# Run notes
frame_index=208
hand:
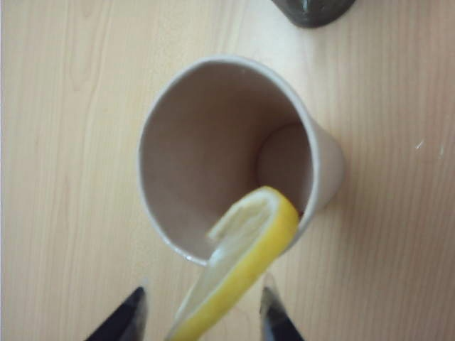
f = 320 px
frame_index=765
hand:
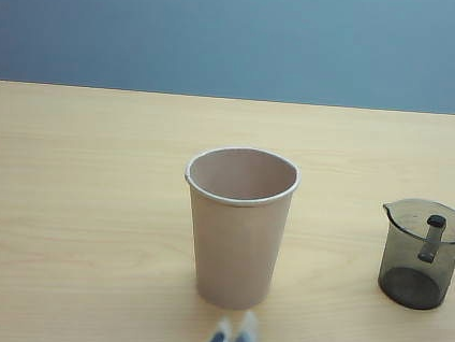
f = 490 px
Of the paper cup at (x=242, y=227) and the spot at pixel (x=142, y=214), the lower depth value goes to the paper cup at (x=242, y=227).
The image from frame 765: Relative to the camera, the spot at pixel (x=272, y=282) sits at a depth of 366 millimetres.
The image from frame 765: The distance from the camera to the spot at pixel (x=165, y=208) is 448 millimetres.
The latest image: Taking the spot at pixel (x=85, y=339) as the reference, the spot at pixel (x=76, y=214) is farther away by 120 millimetres.
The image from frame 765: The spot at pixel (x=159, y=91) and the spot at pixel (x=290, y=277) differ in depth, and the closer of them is the spot at pixel (x=290, y=277).
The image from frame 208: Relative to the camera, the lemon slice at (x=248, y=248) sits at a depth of 91 millimetres.
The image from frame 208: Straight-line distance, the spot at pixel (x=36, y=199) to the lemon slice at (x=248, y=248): 318 millimetres.
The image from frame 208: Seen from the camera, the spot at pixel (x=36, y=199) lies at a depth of 332 millimetres.
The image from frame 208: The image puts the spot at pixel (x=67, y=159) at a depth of 307 millimetres.
